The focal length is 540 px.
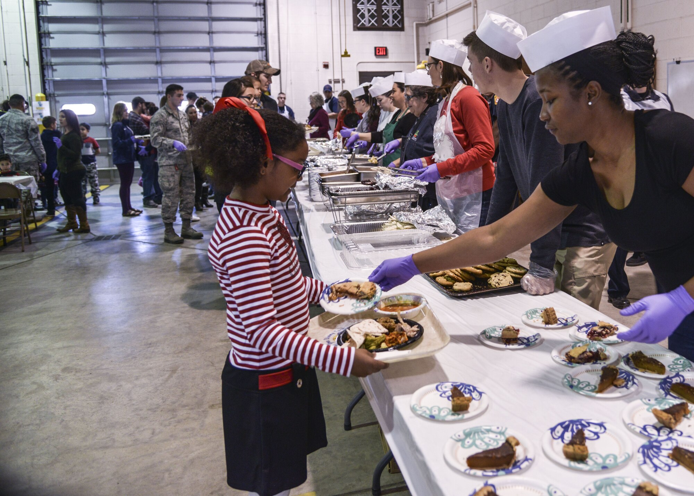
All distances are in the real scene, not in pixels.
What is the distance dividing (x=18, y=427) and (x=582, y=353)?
2.46 m

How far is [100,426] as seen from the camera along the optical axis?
2.42 meters

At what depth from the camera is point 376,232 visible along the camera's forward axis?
2.22 meters

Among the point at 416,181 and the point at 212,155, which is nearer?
the point at 212,155

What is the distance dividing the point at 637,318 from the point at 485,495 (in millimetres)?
2873

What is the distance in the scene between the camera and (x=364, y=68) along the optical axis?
1198 centimetres

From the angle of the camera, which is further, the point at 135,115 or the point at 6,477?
the point at 135,115

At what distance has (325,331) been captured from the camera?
135 centimetres

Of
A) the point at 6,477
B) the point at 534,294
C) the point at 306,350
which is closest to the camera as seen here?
the point at 306,350

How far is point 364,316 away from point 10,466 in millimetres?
1718

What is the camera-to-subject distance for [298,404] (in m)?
1.35

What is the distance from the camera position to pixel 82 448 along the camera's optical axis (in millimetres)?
2262

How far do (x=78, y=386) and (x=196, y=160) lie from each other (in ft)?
6.63

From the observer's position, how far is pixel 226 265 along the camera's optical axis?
3.83ft

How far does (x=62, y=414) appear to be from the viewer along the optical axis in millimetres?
2543

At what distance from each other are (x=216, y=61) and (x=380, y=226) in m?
10.6

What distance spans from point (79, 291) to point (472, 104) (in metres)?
3.46

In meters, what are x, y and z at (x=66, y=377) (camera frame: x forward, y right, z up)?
(2.91, -1.52, -0.70)

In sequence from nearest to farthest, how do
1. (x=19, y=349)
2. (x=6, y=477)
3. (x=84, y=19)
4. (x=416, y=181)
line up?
(x=6, y=477) < (x=416, y=181) < (x=19, y=349) < (x=84, y=19)

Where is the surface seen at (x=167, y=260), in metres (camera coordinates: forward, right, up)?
(5.18, -1.73, -0.12)

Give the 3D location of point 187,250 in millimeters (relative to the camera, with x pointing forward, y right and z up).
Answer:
(5500, -1631, -28)

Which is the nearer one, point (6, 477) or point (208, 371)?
point (6, 477)

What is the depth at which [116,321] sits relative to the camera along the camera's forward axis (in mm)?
3715
